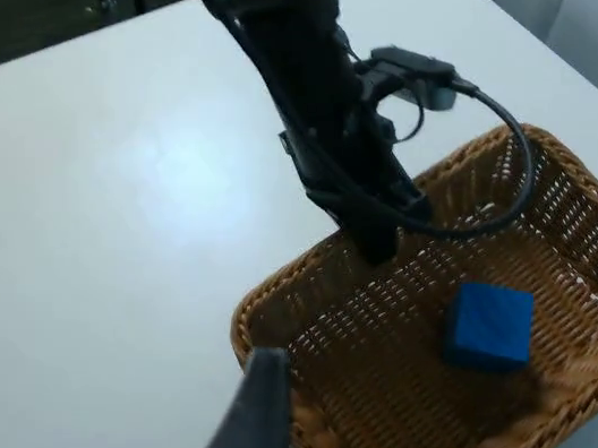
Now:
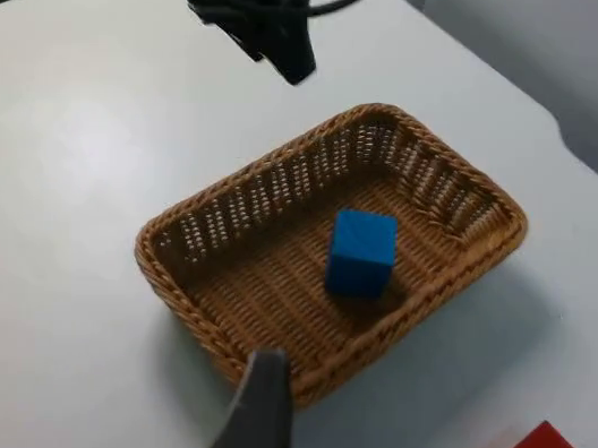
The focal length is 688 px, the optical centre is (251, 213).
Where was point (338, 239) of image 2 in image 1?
[461, 324]
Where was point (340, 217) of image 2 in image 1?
[461, 294]
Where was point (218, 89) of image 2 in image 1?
hidden
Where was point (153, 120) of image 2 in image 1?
[256, 158]
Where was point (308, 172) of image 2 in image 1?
hidden
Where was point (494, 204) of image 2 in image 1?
out of view
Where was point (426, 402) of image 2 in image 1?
out of view
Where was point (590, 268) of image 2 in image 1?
out of view
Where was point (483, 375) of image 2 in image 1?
out of view
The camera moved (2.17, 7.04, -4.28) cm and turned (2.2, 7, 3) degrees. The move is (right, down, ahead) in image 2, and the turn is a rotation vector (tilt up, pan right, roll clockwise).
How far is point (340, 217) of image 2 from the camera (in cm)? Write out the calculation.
In image 1: (461, 294)
Lens distortion: small
With the camera's turn undone = (461, 294) rotated by (-2.2, -7, -3) degrees = (377, 309)
Shift in y = 309 - 217 = 92 px
Pixels from centre = 309 - 213 = 96 px
Depth = (focal length * move down - pixels from centre * move ahead) / shift = (688 * 7.04 - 96 * (-4.28)) / 92 = (4843.52 - (-410.88)) / 92 = 5254.4 / 92 = 57.1 cm
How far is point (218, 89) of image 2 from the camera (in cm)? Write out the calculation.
In image 1: hidden, so can't triangulate
Depth ~ 75.4 cm
